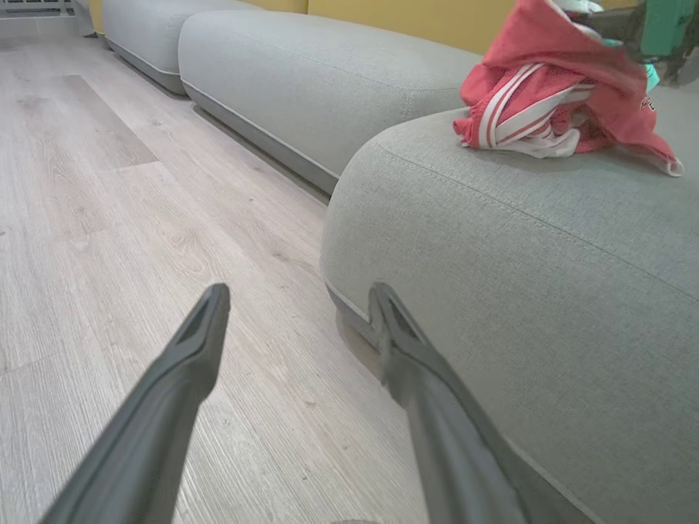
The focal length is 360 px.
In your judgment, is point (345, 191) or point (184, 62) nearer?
point (345, 191)

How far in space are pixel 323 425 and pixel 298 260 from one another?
358 millimetres

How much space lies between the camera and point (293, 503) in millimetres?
424

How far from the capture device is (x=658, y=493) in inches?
12.33

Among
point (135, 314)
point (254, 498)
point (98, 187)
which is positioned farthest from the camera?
point (98, 187)

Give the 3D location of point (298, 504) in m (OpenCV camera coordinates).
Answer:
(-0.061, 0.291, 0.424)

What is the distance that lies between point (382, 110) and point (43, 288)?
2.393ft

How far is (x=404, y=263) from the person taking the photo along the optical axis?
427mm

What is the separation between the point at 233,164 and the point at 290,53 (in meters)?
0.37

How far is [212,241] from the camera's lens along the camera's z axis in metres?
0.77

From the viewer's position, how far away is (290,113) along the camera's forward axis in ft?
2.98

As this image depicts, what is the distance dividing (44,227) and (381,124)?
0.77 metres

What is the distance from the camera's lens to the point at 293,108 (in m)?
0.89

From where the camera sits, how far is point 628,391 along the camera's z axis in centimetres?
30.5

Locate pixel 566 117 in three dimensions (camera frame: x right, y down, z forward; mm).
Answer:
(219, -148, 376)

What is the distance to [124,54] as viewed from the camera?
1788mm

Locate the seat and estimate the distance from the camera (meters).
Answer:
[573, 306], 0.319 meters

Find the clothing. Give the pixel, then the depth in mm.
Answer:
(544, 102), 346 mm

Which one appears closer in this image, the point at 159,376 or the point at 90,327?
the point at 159,376
